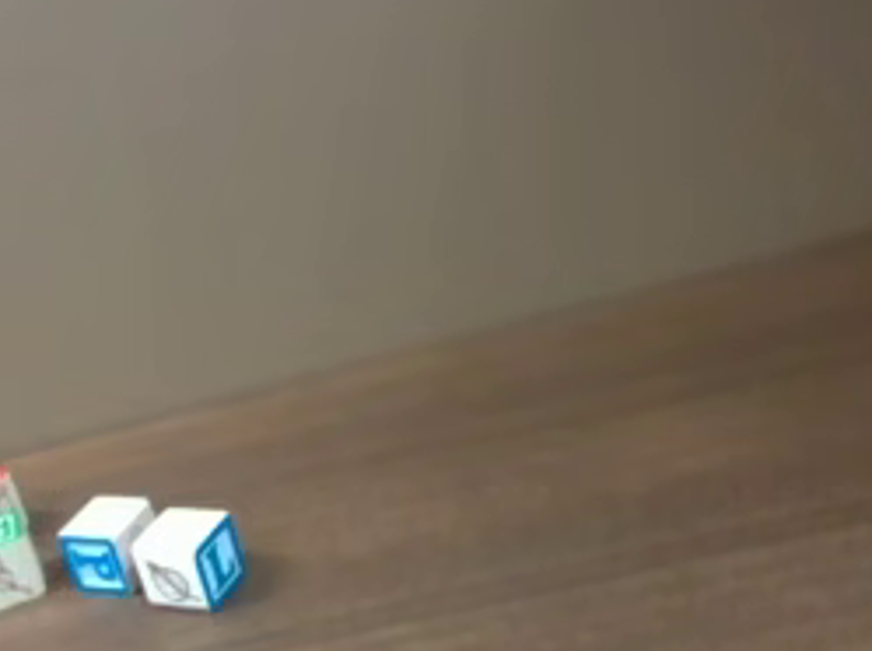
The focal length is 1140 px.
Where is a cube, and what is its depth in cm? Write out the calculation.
Location: (190, 554)
Endpoints: (134, 558), (243, 558)
Size in the image = 243 − 134 = 109 px
Actual size ≈ 4.3 cm
Distance = focal length × actual size ÷ size in the image = 1140 × 4.3 ÷ 109 = 45.0 cm
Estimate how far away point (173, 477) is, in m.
0.564
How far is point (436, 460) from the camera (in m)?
0.518
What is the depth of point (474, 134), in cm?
58.2
